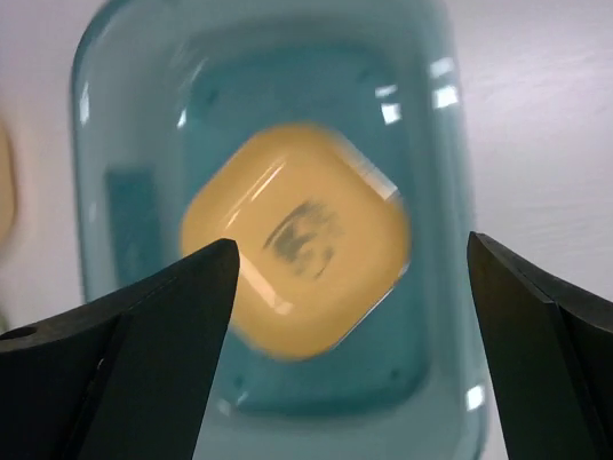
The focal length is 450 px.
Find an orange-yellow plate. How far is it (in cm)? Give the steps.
Pixel: (316, 222)
Opposite edges: (224, 167), (368, 311)
Apparent size = √((368 − 224)² + (311 − 167)²) = 204 px
Real size ≈ 13.2 cm
Distance = focal length × real size / apparent size = 450 × 13.2 / 204 = 29.1 cm
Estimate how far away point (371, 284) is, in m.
0.29
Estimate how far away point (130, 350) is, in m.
0.08
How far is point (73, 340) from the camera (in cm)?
6.9
